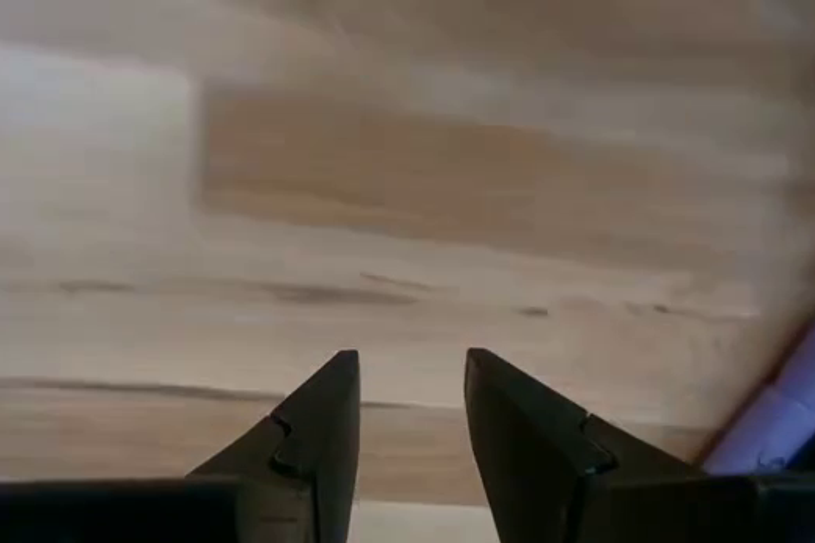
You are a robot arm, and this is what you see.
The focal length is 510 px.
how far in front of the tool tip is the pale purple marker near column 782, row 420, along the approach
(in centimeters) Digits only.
4.1
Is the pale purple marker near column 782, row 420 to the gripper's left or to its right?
right
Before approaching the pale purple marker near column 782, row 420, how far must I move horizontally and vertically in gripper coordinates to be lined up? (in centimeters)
12.3 to the right, 4.3 down
